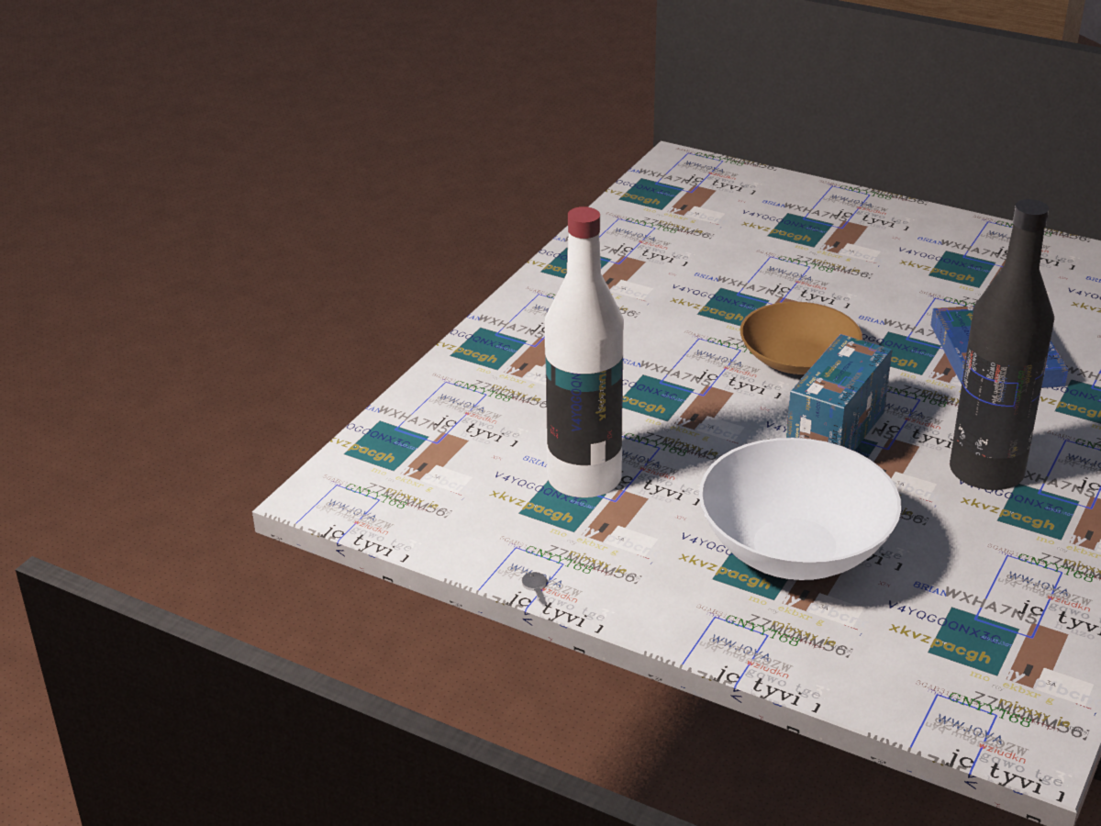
Given 1.2 m, is the point at (802, 204) nearer the camera than that?
no

Is the bottle at (583, 370) farther from the camera than the bowl at (795, 333)?
no

What's the spatial distance between the bottle at (583, 370) and the point at (964, 329)?
around 0.53 m

distance camera the point at (809, 575)
around 1.53 m

Figure out whether the point at (964, 329) or the point at (1015, 324) is nearer the camera.
the point at (1015, 324)

Estimate how far from the lens the point at (866, 530) is.
around 1.60 m

